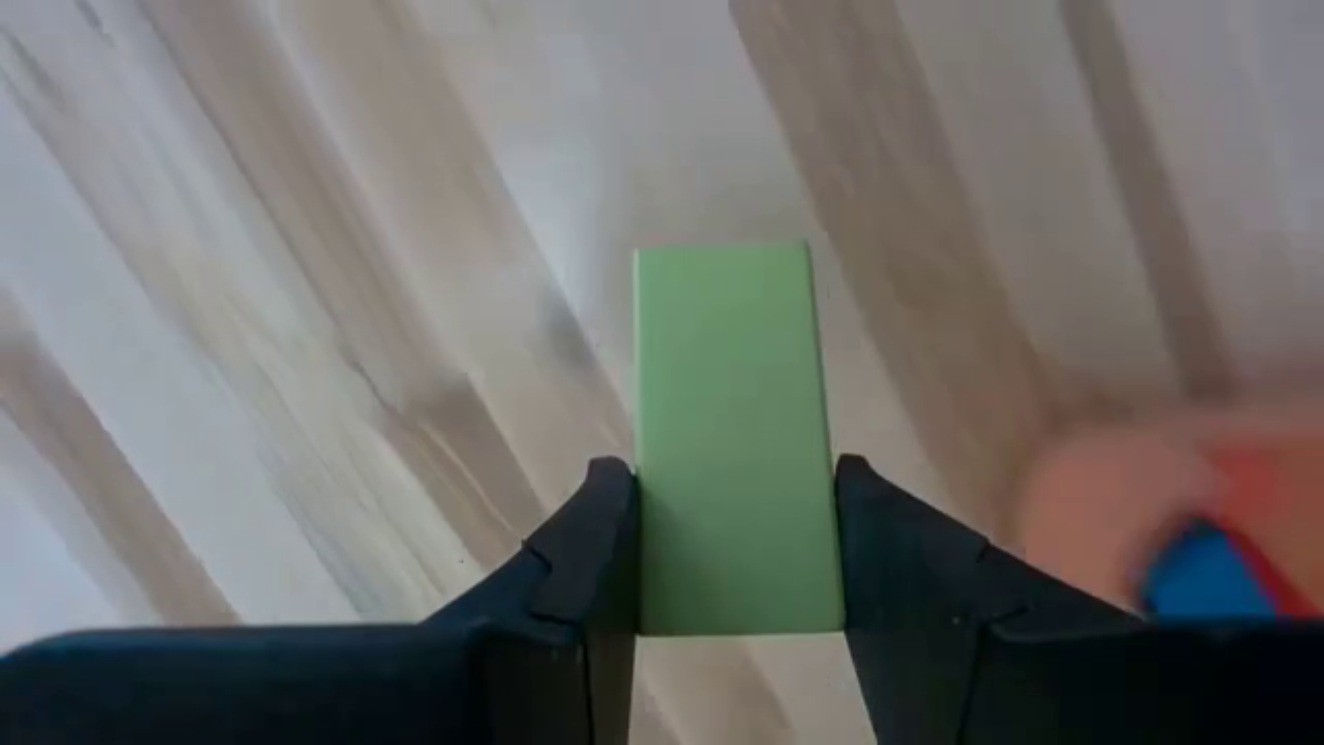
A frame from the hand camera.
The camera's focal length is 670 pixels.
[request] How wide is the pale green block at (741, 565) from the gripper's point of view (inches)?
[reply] That'd be about 1 in.
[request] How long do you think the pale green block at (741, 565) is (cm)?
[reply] It measures roughly 6 cm.
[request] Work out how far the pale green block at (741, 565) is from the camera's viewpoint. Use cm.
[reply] The camera is 10 cm from the pale green block at (741, 565).
